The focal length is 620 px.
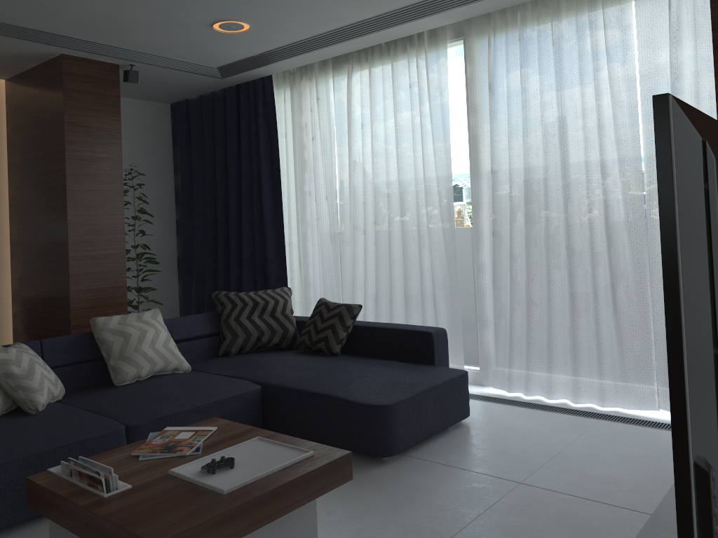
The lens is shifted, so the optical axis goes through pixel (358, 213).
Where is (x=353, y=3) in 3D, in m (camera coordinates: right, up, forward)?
(-0.03, 1.31, 3.85)

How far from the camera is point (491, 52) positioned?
163 inches

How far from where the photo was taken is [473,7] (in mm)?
4015

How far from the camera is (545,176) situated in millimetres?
3935

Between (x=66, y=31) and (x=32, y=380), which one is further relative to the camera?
(x=66, y=31)

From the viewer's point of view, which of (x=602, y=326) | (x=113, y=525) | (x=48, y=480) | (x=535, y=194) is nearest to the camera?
(x=113, y=525)

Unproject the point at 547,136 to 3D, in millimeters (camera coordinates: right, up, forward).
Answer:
(1202, 494, 3939)

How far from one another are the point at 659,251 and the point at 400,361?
65.9 inches

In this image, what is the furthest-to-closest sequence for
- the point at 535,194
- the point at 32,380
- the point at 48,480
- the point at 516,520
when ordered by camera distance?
1. the point at 535,194
2. the point at 32,380
3. the point at 516,520
4. the point at 48,480

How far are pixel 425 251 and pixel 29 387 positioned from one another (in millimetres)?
2701

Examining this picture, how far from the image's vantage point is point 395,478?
2829 mm

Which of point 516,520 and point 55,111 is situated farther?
point 55,111

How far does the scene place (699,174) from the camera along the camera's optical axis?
2.45ft

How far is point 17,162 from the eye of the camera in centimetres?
512

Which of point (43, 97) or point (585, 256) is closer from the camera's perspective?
point (585, 256)

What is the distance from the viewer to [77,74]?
4682 millimetres

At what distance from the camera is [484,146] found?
4237 mm

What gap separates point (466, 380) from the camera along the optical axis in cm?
357

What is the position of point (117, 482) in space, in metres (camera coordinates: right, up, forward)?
(-0.78, -0.87, 2.00)

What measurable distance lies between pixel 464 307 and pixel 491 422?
1079mm

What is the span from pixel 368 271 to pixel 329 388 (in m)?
1.74

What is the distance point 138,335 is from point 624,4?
3465mm

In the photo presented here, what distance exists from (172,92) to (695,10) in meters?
4.49
